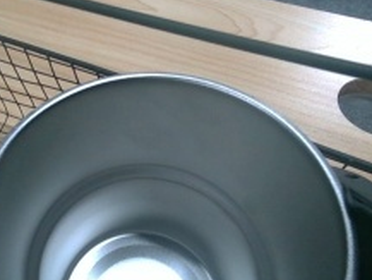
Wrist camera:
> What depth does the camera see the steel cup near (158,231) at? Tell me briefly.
The camera is 11.9 cm from the steel cup near (158,231).
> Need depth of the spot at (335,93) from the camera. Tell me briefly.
Looks like 26.8 cm.
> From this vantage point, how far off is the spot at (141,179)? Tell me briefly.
Looks like 10.9 cm.
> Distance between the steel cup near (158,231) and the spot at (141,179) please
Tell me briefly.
They're about 2.1 cm apart.
